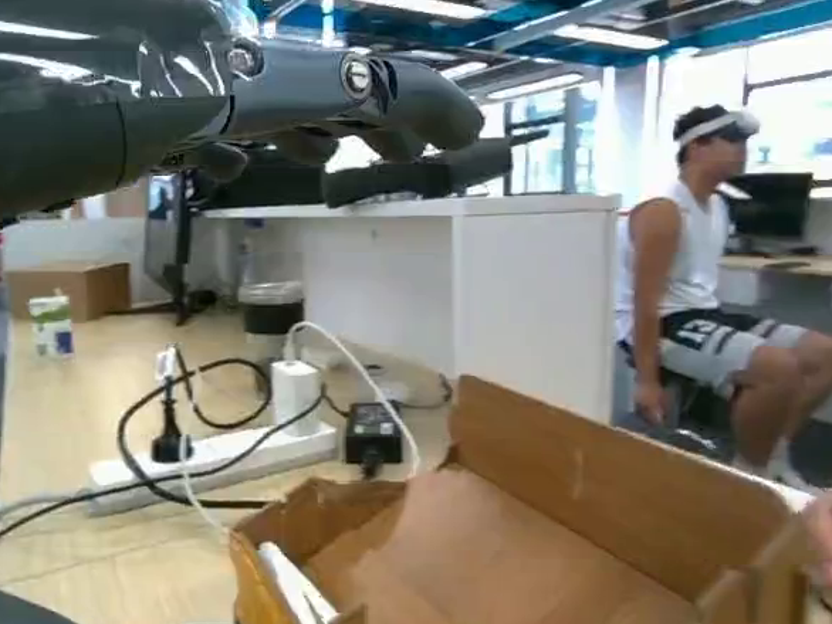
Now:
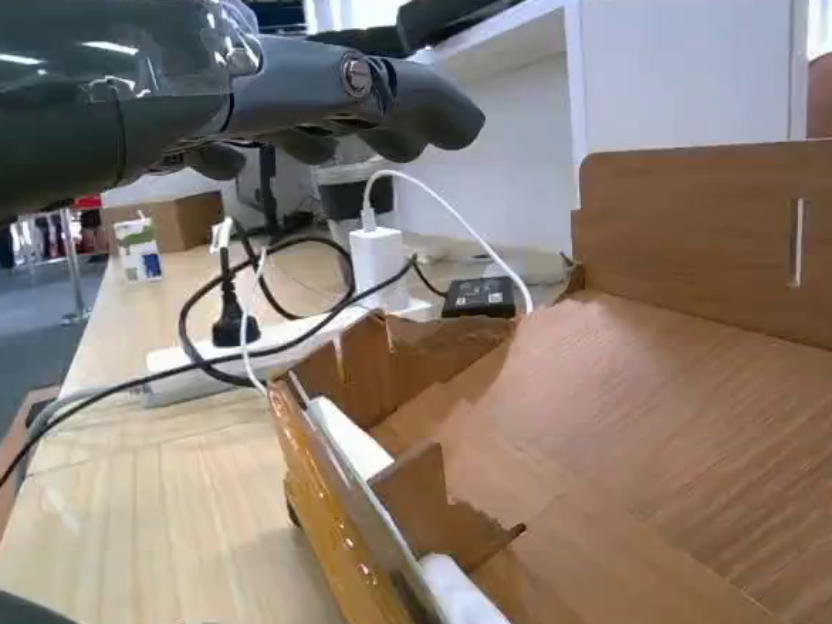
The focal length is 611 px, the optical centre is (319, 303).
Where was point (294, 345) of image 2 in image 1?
[226, 467]
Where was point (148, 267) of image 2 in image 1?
[60, 344]
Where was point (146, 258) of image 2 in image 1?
[59, 336]
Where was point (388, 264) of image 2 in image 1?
[305, 397]
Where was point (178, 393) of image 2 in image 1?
[119, 504]
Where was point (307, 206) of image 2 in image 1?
[213, 286]
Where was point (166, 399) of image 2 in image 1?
[108, 509]
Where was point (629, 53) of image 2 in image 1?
[497, 255]
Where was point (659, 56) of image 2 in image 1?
[518, 258]
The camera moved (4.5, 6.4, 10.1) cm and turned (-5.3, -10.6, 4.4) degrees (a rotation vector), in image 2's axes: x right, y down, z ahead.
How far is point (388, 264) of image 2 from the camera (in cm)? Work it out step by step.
In image 1: (305, 397)
Lens distortion: small
With the camera's turn undone = (305, 397) rotated by (5.3, 10.6, -4.4) degrees = (424, 337)
Shift in y = 337 - 264 = 73 px
Pixels from centre = 337 - 303 = 34 px
Depth = (focal length * move down - pixels from centre * move ahead) / shift = (611 * 6.4 - 34 * 10.1) / 73 = (3910.4 - 343.4) / 73 = 3567 / 73 = 48.9 cm
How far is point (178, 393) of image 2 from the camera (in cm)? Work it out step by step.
In image 1: (119, 504)
Lens distortion: small
With the camera's turn undone = (119, 504) rotated by (5.3, 10.6, -4.4) degrees = (254, 446)
Shift in x = 254 - 178 = 76 px
Pixels from centre = 254 - 319 = -65 px
Depth = (focal length * move right - pixels from centre * move ahead) / shift = (611 * 4.5 - (-65) * 10.1) / 76 = (2749.5 - (-656.5)) / 76 = 3406 / 76 = 44.8 cm
